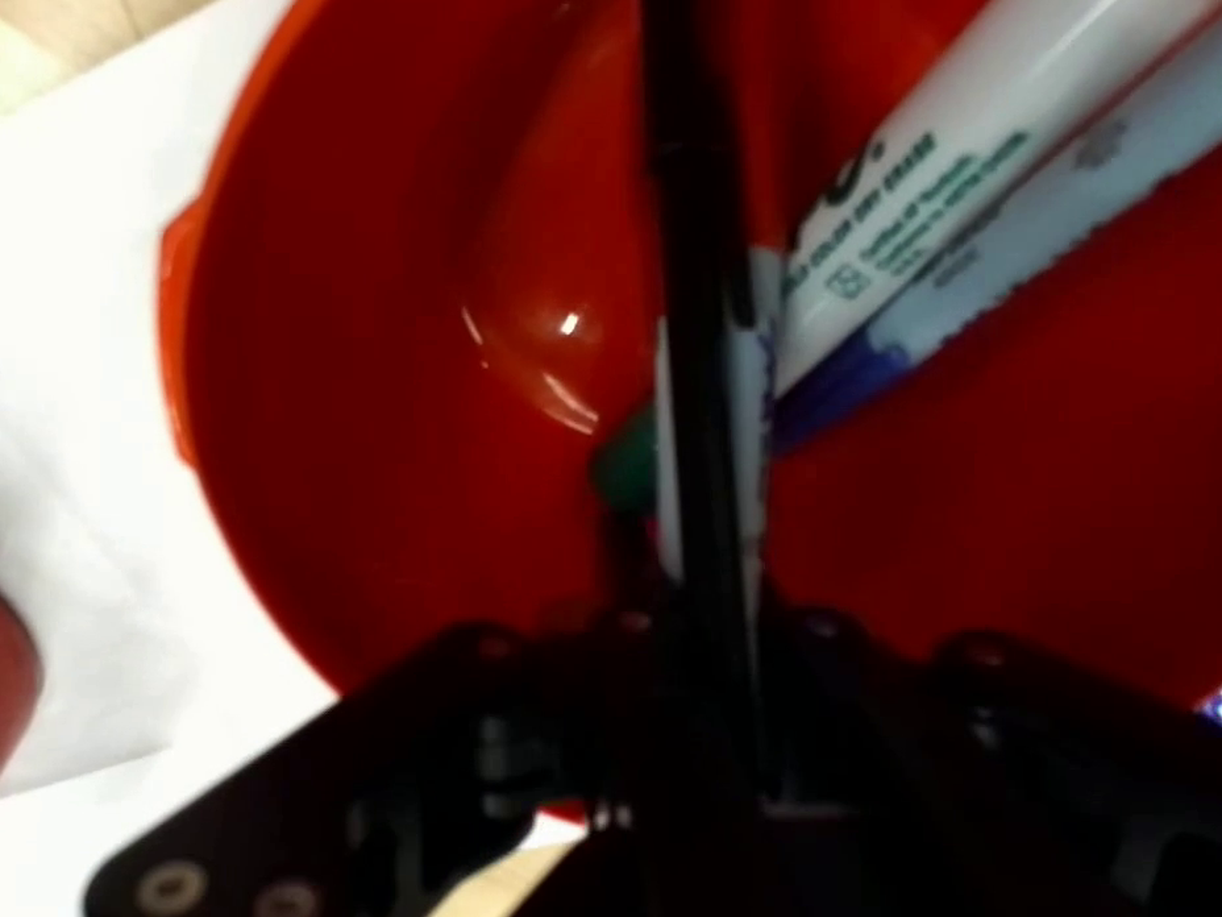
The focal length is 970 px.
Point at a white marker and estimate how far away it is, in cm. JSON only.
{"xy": [959, 140], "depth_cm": 10.9}
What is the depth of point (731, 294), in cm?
13.1
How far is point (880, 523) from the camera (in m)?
0.163
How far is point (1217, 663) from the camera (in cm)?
11.9
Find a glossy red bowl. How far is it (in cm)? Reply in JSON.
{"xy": [1083, 496], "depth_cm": 13.9}
